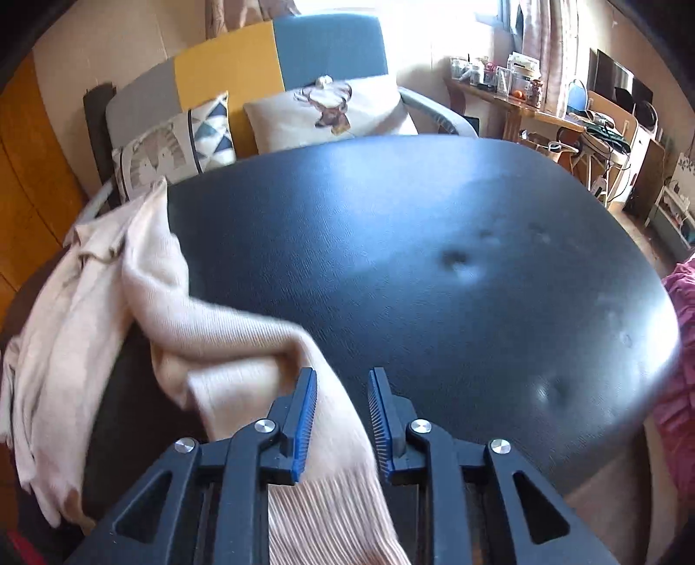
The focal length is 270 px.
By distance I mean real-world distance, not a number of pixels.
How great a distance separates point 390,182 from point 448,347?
229 millimetres

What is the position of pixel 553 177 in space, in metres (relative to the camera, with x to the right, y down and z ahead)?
(0.368, -0.218, 0.319)

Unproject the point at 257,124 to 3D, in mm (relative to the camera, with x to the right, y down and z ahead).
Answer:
(-276, -574, 687)

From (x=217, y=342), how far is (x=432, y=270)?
18.3 centimetres

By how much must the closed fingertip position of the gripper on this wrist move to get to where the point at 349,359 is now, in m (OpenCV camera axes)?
(0.003, 0.004, 0.060)

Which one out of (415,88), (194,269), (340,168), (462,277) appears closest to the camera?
(462,277)

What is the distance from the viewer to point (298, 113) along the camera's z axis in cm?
64.6

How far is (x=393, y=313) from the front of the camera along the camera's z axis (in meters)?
0.21

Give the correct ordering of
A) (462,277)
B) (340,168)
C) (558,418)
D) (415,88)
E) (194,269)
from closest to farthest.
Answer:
1. (558,418)
2. (462,277)
3. (194,269)
4. (340,168)
5. (415,88)

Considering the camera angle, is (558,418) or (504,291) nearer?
(558,418)

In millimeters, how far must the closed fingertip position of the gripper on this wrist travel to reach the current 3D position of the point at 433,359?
82

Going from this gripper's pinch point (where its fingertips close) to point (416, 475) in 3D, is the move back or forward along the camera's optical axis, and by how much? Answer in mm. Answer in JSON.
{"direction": "back", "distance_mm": 66}

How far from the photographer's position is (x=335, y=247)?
25.6 centimetres

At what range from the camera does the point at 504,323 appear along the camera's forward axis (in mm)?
188

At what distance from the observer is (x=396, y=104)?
678mm

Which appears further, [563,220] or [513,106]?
[513,106]

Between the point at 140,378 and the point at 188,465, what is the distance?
19.2 cm

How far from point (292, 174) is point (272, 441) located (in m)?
0.37

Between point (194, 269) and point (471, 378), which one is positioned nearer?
point (471, 378)

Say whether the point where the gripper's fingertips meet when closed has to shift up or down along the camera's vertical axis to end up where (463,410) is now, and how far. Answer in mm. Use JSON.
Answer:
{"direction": "down", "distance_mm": 36}

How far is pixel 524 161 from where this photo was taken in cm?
34.8

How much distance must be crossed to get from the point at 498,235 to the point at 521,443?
8.16 inches

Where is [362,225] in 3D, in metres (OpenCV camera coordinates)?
(0.020, -0.080, 0.270)

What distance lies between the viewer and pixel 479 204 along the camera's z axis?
0.907 feet

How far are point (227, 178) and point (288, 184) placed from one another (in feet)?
0.44

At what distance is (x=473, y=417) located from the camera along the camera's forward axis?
152 mm

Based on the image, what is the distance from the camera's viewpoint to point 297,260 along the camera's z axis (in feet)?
0.83
